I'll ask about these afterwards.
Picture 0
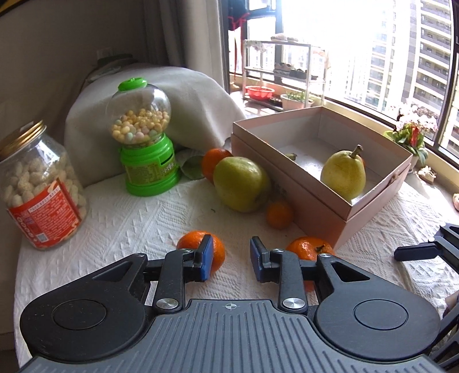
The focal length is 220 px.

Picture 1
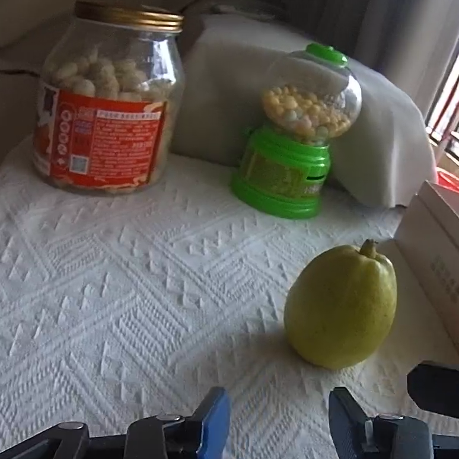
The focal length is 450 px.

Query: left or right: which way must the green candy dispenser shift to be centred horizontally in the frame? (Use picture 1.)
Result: left
